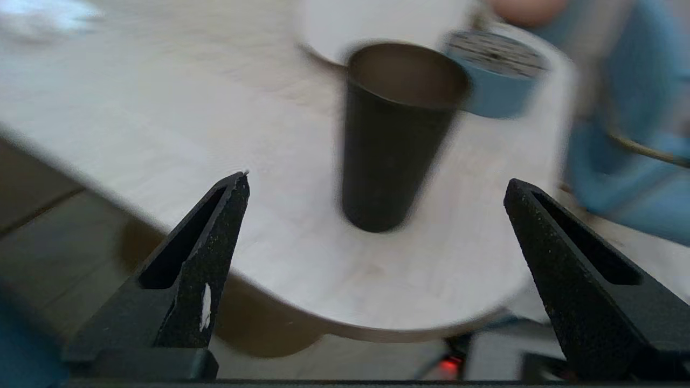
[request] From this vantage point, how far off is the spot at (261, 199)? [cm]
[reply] 29.6 cm
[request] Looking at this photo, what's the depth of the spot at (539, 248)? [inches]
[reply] 4.1 in
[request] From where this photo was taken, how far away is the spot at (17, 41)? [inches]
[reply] 18.4 in
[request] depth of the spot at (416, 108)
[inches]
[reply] 7.6 in
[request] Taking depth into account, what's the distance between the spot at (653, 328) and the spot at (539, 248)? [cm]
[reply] 3.9 cm
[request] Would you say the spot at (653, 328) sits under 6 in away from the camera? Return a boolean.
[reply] true
